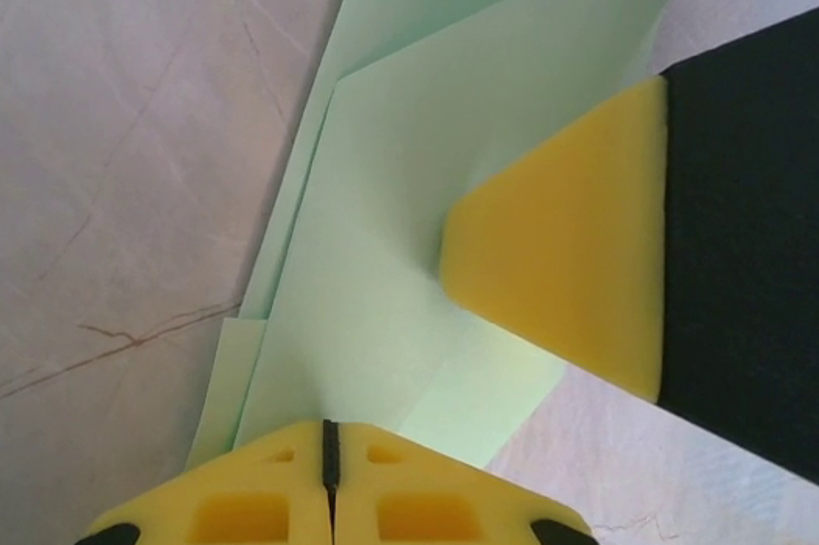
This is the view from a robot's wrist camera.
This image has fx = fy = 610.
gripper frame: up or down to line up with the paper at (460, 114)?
It's up in the gripper's frame.

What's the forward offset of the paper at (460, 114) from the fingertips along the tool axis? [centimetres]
Approx. 4.1 centimetres.

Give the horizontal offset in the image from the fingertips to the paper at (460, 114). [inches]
Roughly 0.9 inches right for the paper at (460, 114).

